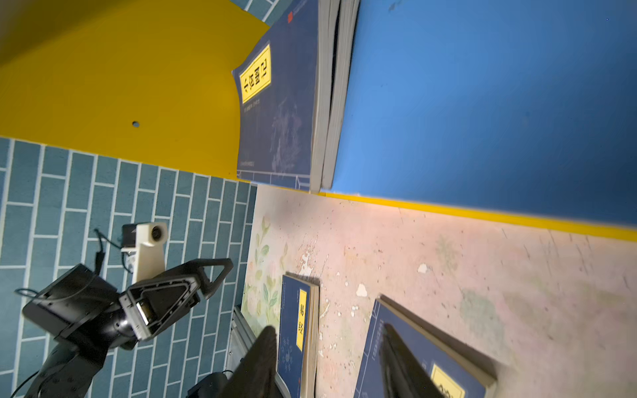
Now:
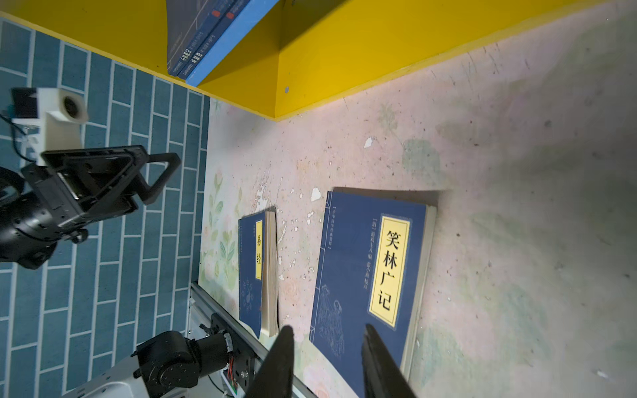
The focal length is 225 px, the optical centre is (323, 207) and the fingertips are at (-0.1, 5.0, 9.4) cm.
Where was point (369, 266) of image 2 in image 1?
out of view
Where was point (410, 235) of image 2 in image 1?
out of view
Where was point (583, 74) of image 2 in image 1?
out of view
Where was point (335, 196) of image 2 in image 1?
[383, 309]
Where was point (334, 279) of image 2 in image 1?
[375, 391]
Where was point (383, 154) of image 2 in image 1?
[439, 289]
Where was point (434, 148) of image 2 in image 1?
[498, 315]
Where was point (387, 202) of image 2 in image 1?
[440, 351]
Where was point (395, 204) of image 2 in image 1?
[449, 359]
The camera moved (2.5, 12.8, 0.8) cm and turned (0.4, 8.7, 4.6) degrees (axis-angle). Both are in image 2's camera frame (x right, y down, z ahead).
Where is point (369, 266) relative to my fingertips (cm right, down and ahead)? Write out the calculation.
In image 1: out of view, so can't triangulate
Estimated depth ≈ 23.4 cm
Right of the camera ≈ 4.8 cm
Down from the camera ≈ 5.7 cm
From the fingertips = (right, down, depth) − fingertips = (4.8, 5.7, 23.4) − (-0.1, 5.0, 9.4) = (4.9, 0.7, 14.0) cm
Would closing now pinch that exact spot? no
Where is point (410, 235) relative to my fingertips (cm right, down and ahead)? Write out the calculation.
In image 1: out of view, so can't triangulate
Estimated depth ≈ 20.0 cm
Right of the camera ≈ 7.7 cm
Down from the camera ≈ 2.3 cm
From the fingertips = (right, down, depth) − fingertips = (7.7, 2.3, 20.0) − (-0.1, 5.0, 9.4) = (7.8, -2.7, 10.6) cm
Would closing now pinch that exact spot? no
